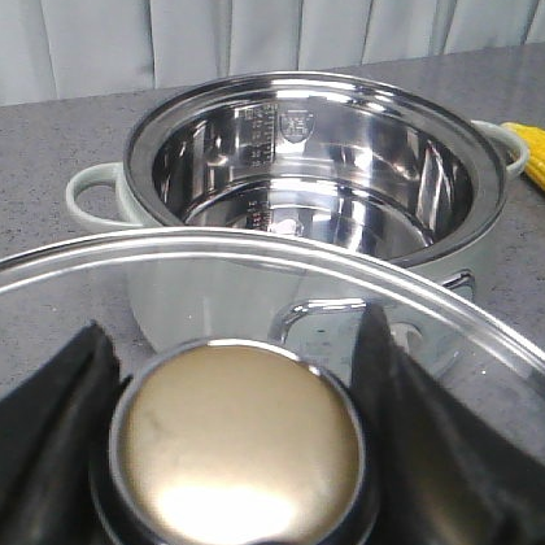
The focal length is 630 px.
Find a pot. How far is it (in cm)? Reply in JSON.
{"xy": [357, 165], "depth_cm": 49.3}
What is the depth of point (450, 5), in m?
0.852
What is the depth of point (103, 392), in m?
0.104
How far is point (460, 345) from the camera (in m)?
0.172
